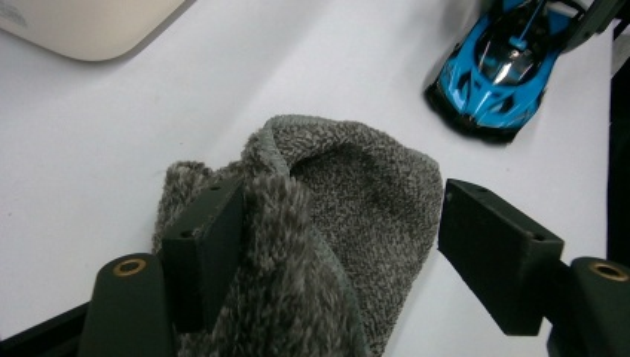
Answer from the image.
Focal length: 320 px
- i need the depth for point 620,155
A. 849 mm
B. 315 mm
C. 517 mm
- B
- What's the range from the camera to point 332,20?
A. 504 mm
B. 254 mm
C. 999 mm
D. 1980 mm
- B
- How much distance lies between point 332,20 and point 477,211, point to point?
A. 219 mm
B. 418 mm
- A
